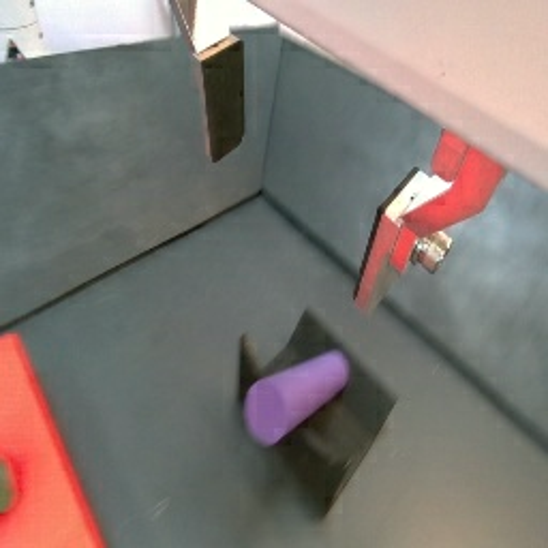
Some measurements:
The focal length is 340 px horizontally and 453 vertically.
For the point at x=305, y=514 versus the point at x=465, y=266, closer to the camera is the point at x=305, y=514.
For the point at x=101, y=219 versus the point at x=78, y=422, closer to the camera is the point at x=78, y=422.
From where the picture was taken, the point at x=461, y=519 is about 30.5 centimeters away.
